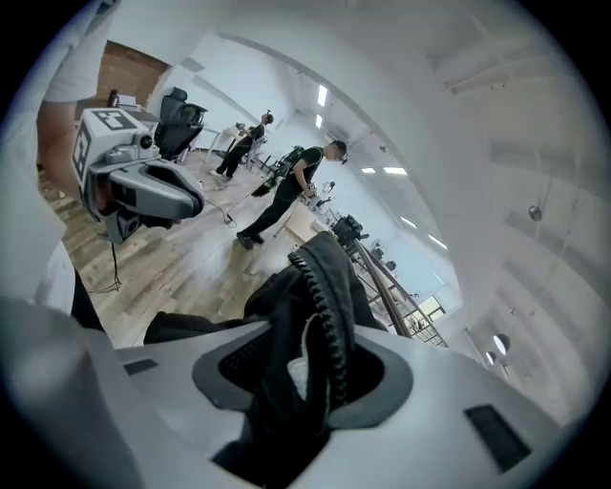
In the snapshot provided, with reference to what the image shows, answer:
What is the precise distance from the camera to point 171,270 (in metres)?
1.04

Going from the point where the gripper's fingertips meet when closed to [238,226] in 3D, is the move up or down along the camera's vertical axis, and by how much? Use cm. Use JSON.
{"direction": "up", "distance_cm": 40.0}

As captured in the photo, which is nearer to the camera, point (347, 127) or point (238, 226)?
point (238, 226)

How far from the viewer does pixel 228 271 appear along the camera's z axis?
4.879 feet

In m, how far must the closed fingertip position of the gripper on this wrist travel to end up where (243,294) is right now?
1.54

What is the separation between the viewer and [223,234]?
177.3 cm

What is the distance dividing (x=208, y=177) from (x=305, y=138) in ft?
12.98

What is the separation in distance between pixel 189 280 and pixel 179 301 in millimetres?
226

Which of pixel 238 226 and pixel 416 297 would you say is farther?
pixel 416 297

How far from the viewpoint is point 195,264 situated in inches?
49.62

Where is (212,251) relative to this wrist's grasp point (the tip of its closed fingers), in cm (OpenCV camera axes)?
(-106.0, -3.1, 138.9)

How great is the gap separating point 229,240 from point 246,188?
1893 millimetres

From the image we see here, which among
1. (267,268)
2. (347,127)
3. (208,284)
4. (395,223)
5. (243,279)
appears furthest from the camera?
(395,223)

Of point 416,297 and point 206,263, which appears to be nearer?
point 206,263

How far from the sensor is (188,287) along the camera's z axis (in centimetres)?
108.7

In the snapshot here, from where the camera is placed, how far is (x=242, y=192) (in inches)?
111.10

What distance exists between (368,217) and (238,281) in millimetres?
5544

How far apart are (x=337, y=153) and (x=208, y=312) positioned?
2138mm

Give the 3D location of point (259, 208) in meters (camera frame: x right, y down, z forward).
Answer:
(-0.954, -0.846, 2.846)

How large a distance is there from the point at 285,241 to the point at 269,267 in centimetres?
85.4

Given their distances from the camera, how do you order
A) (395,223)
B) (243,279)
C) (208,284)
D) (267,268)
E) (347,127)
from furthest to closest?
(395,223), (347,127), (267,268), (243,279), (208,284)

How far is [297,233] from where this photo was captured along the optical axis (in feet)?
4.42

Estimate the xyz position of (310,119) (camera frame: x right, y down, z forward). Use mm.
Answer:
(192, -4780, 4276)

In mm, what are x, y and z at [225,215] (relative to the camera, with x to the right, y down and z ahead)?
(-1229, -531, 2039)

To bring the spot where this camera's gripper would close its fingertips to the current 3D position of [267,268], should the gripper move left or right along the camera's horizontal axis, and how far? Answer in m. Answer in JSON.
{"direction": "left", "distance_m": 0.506}

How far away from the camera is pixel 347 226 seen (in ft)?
10.91

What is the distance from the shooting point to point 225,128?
111.40 inches
